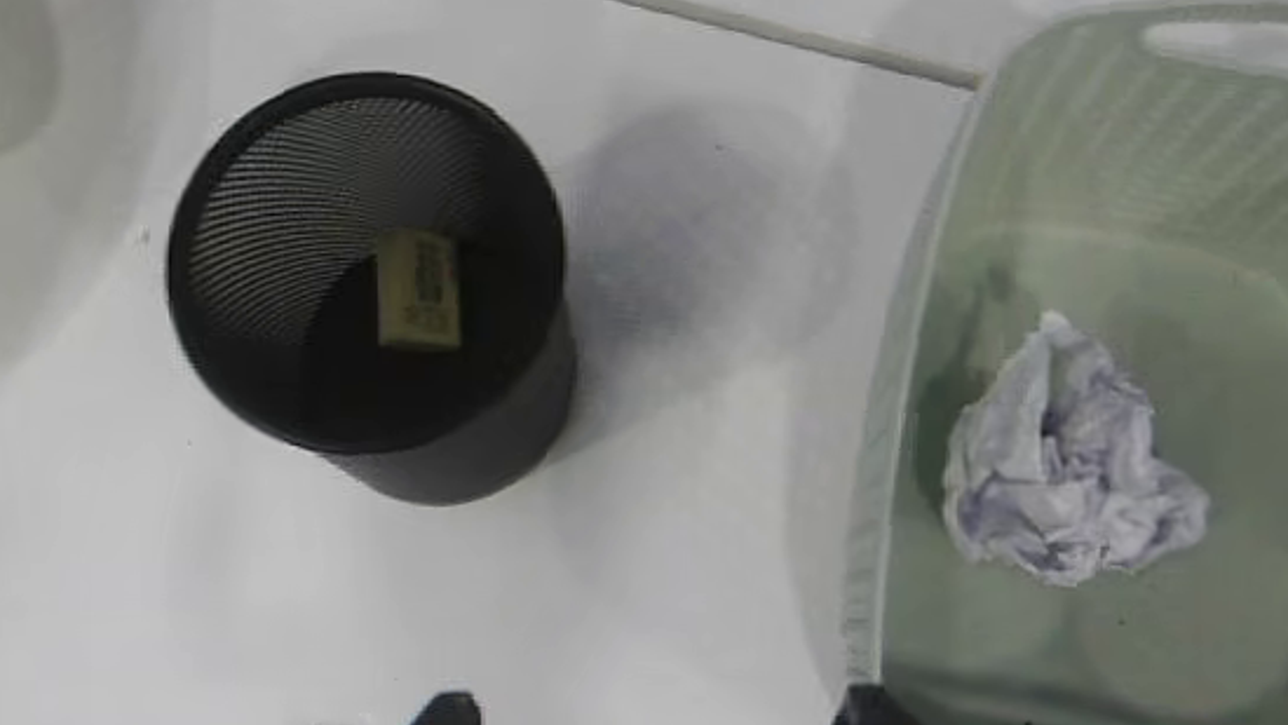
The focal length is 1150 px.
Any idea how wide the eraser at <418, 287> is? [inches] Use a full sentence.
A grasp on the eraser at <418, 287> requires a jaw opening of about 0.9 inches.
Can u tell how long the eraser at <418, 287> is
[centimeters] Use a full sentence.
The actual length of the eraser at <418, 287> is close to 3.4 centimeters.
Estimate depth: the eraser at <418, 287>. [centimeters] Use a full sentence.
The distance between the lens and the eraser at <418, 287> is 32.4 centimeters.
